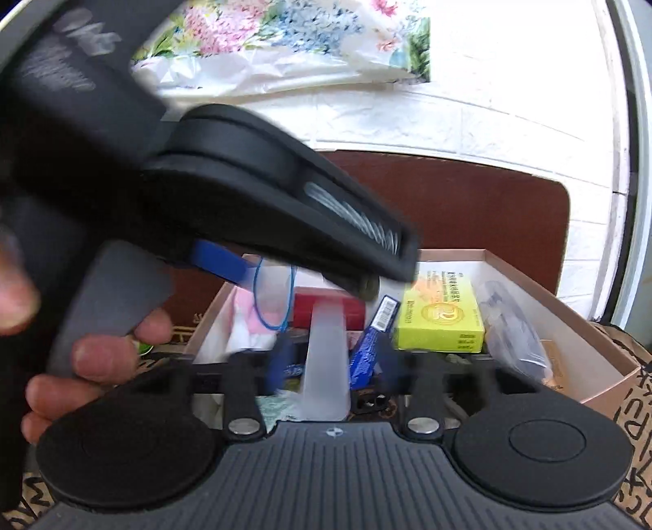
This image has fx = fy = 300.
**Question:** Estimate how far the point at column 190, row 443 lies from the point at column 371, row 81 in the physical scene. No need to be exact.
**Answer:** 36 cm

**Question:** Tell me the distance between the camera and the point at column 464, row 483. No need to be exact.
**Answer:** 4 cm

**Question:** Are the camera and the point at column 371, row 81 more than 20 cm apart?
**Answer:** yes

